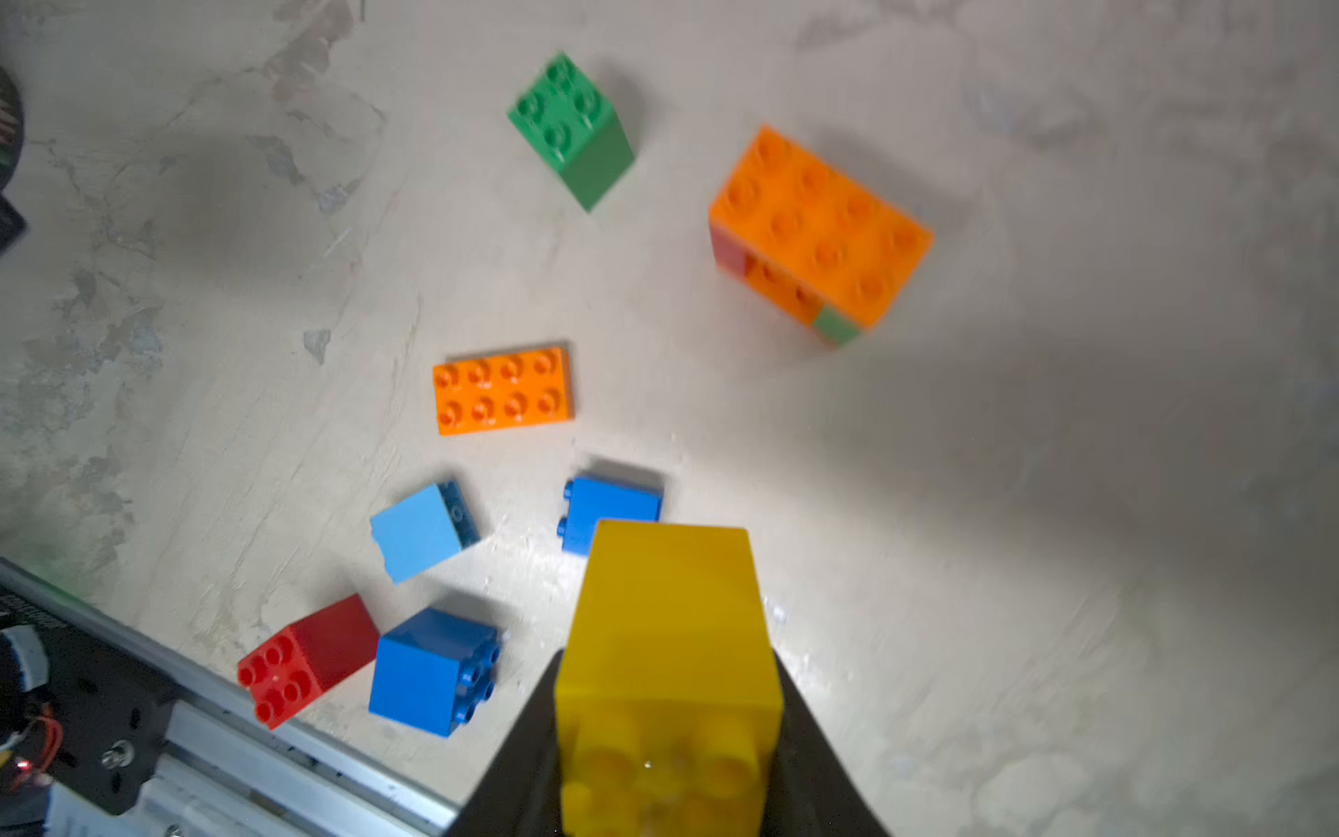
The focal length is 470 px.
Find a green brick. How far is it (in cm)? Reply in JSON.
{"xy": [565, 117], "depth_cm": 18.8}
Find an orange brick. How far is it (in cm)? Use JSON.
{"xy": [504, 390], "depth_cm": 21.8}
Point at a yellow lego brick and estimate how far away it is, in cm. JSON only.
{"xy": [667, 695], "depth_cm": 7.1}
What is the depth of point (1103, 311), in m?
0.19
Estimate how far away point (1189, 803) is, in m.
0.19
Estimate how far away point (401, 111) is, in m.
0.24
